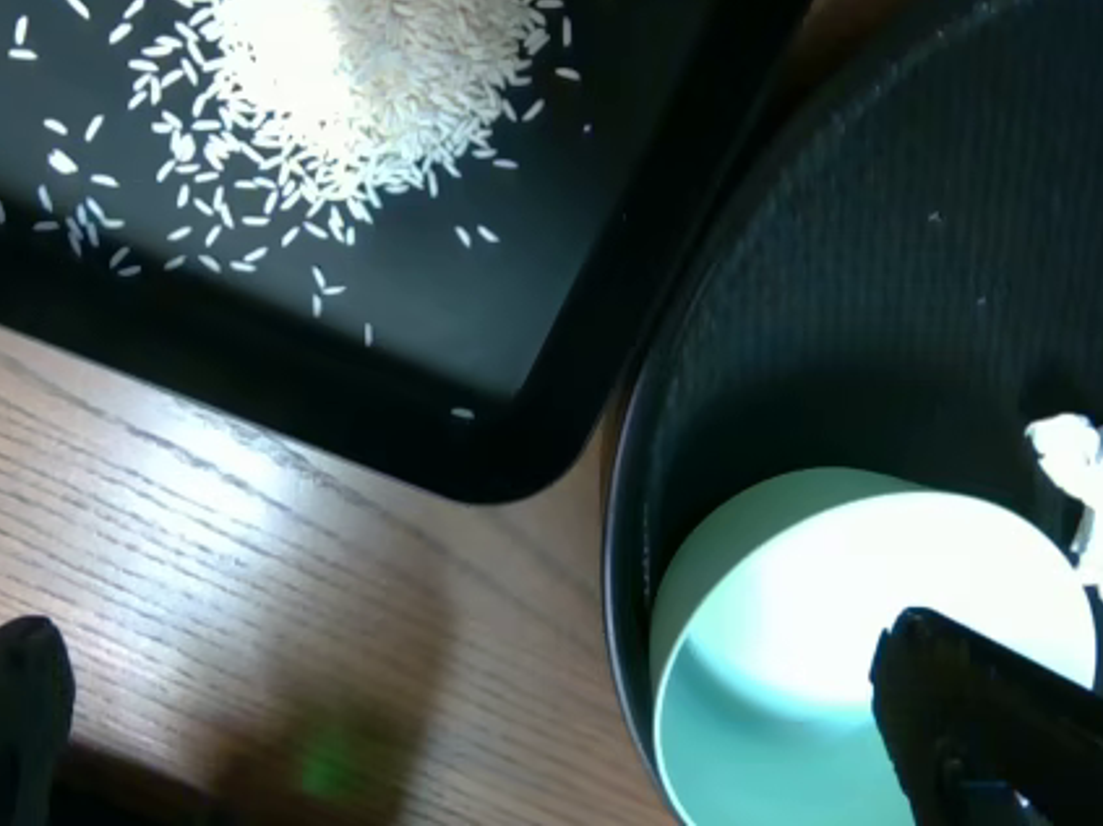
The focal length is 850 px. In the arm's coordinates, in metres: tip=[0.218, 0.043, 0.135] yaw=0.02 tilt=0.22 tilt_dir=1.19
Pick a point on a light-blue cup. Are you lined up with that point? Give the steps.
Light-blue cup: pixel (830, 548)
Spot straight below the gripper: (425, 349)
Gap right in the picture ≈ 0.121 m
Gap up in the picture ≈ -0.060 m
Picture right, in the arm's axes = (cos(yaw), sin(yaw)) = (cos(0.02), sin(0.02)) = (1.000, 0.020)
Picture up, in the arm's axes = (-sin(yaw), cos(yaw)) = (-0.020, 1.000)
Move = gap right · picture right + gap up · picture up = 0.121 · (1.000, 0.020) + (-0.060) · (-0.020, 1.000) = (0.122, -0.058) m
Goal = tip + move = (0.218, 0.043) + (0.122, -0.058) = (0.340, -0.015) m
Length of the move = √(0.122² + (-0.058)²) = 0.135 m
Lined up (within 0.02 m)? 0.135 ≥ 0.02, so no
